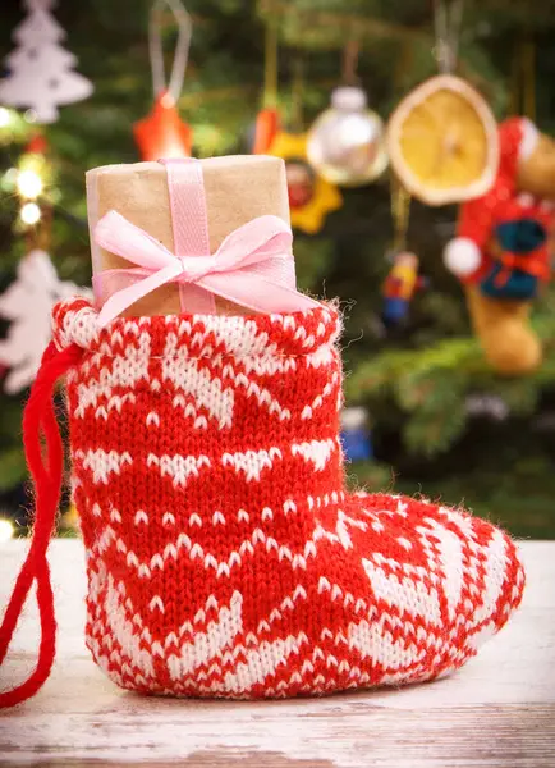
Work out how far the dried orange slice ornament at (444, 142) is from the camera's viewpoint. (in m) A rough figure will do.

Around 0.91 meters.

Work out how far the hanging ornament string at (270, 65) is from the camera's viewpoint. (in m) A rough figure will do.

Around 1.05 meters.

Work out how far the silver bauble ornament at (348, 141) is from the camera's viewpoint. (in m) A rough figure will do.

Around 0.90 meters.

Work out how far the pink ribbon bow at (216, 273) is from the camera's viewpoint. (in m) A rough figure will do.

Around 0.54 meters.

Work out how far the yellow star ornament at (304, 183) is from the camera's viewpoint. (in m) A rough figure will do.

Around 0.97 meters.

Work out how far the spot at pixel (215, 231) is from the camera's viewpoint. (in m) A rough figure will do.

Around 0.55 meters.

